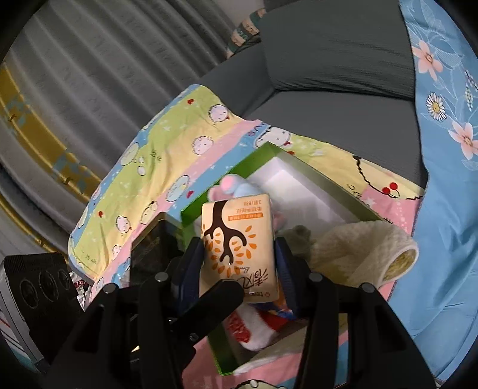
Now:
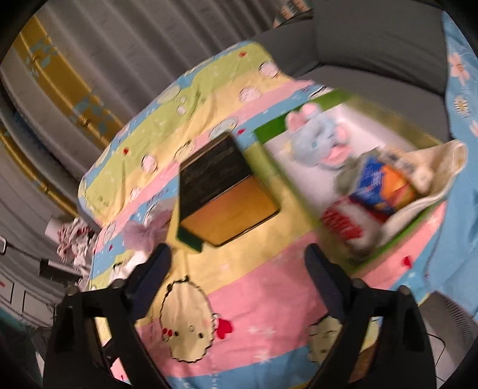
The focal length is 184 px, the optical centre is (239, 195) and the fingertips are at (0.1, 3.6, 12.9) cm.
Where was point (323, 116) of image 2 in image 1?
[246, 185]
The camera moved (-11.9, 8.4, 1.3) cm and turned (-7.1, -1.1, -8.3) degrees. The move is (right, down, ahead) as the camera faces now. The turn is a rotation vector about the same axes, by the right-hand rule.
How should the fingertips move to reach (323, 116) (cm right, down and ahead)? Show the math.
In image 1: (246, 185)
Lens distortion: too large to triangulate
Estimated depth ≈ 24.5 cm
Right of the camera ≈ 13.0 cm
Down from the camera ≈ -12.2 cm
Offset = (right, down, depth) - fingertips = (13.0, -12.2, 24.5) - (0.1, 3.6, 12.9) = (12.9, -15.8, 11.6) cm
Between the fingers? no
